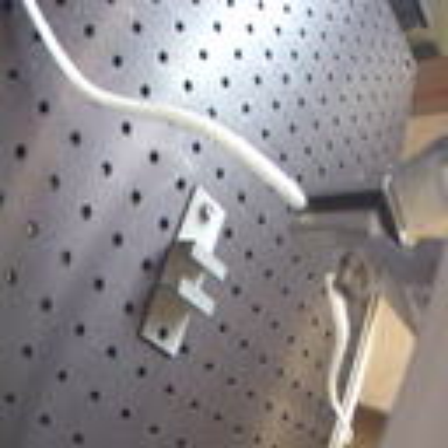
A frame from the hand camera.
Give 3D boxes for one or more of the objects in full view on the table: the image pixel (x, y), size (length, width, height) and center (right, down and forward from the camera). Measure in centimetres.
1. metal bracket: [176, 299]; [8.8, 3.2, 2.9]; [-2.1, 2.6, 24.8] cm

